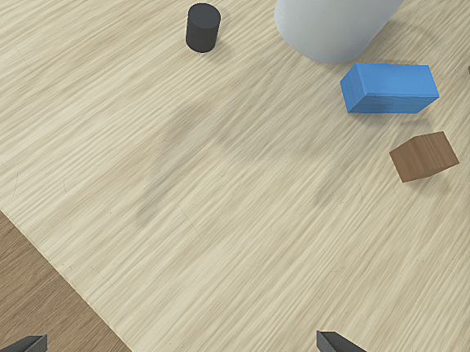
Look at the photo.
Query: how to center the jaws on the block at [388, 88]? left or right, up or down, how much
Result: Slide 5.7 in right and 5.4 in up.
Query: is the gripper right of the cube at [423, 156]
Result: no
Query: By how much should the gripper move forward to bring its tips level with the cap?
Result: 4.2 in ahead.
